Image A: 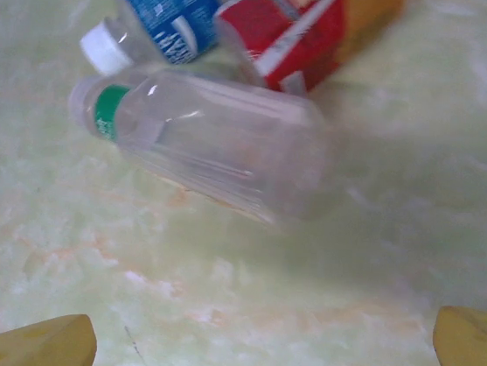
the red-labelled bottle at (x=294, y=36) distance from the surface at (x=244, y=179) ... 77 mm.
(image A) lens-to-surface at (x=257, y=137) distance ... 148 mm.
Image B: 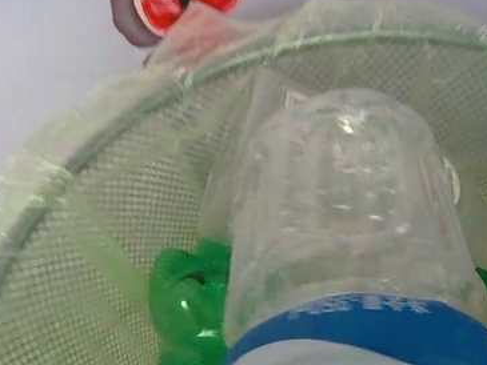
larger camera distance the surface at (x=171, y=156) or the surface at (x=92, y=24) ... The surface at (x=92, y=24).
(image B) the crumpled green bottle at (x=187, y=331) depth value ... 228 mm.
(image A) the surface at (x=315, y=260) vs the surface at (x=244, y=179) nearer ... The surface at (x=244, y=179).
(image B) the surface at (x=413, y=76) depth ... 218 mm.
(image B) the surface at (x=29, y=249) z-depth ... 190 mm.
